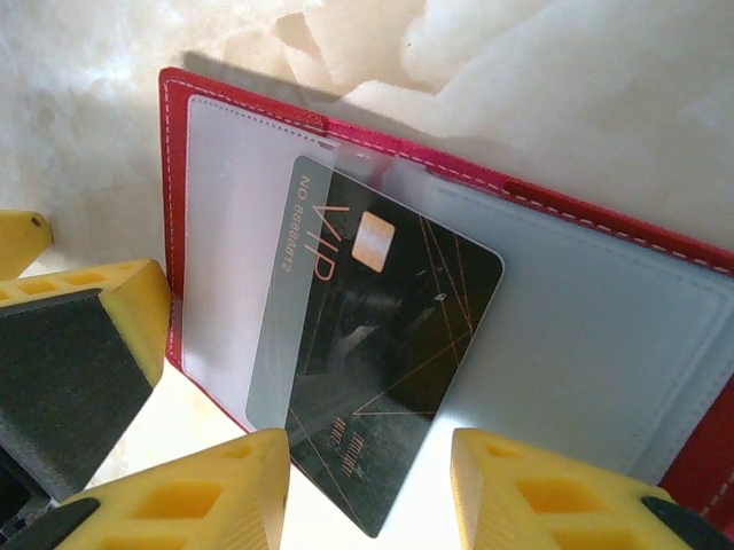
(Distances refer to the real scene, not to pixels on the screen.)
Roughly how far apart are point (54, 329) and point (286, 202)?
0.209ft

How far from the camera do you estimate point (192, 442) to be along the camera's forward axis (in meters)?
0.186

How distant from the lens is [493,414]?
93 mm

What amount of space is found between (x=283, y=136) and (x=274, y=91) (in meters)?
0.016

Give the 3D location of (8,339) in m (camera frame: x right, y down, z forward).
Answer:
(-0.080, 0.013, 0.100)

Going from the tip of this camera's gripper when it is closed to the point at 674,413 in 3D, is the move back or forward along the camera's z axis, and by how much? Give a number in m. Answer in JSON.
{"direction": "back", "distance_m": 0.017}

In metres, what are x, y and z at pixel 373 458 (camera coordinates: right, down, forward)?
(0.002, 0.045, 0.114)

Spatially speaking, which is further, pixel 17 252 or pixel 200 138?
pixel 17 252

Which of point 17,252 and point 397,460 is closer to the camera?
point 397,460

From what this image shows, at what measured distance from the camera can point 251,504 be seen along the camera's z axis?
6.9cm

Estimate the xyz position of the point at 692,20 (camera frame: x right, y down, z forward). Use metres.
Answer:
(0.049, -0.039, 0.067)

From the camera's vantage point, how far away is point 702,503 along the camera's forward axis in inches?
3.10

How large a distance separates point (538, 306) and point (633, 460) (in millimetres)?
33

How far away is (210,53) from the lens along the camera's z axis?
123mm

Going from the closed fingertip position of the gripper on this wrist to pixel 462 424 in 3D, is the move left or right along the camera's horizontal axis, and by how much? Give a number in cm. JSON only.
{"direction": "right", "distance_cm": 2.0}

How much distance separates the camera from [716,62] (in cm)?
6.7

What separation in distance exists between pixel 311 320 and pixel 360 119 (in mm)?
50

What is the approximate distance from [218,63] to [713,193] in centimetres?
11.8

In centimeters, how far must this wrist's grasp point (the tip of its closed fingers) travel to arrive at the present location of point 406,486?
2.5

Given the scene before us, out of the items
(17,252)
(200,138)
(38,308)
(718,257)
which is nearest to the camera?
(718,257)

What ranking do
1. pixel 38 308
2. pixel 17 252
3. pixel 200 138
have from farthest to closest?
pixel 17 252
pixel 200 138
pixel 38 308

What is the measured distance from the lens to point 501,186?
8.6cm

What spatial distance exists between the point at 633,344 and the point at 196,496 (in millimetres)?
77

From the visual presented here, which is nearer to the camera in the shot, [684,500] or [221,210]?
[684,500]

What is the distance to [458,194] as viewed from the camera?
85 mm

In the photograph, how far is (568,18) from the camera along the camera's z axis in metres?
0.076

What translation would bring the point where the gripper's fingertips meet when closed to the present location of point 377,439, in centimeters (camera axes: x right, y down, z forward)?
(0.2, 0.4, 1.8)
